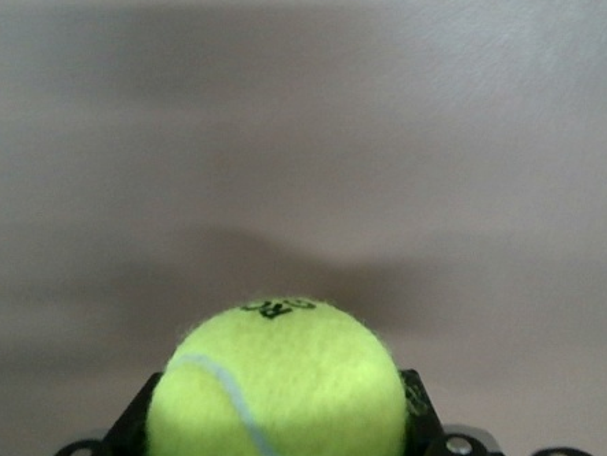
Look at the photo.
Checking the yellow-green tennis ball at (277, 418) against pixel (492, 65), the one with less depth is the yellow-green tennis ball at (277, 418).
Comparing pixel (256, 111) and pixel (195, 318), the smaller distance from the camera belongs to pixel (256, 111).
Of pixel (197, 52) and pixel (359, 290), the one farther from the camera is pixel (359, 290).
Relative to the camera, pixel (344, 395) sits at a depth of 115mm.
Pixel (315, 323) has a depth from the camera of 127mm.
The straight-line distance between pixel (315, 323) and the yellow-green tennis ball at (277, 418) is 24mm.
